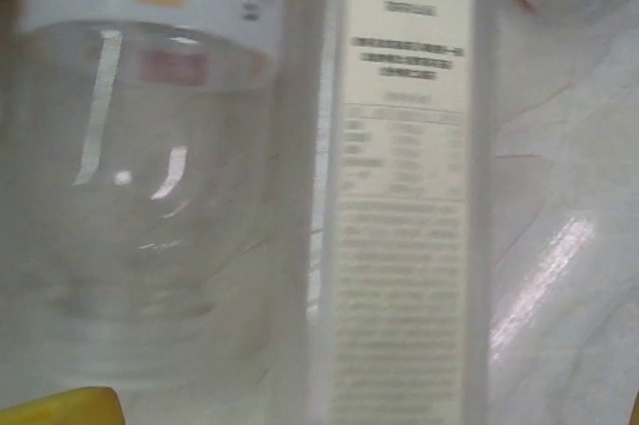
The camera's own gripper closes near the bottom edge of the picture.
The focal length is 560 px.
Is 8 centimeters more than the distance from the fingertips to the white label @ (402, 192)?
Yep.
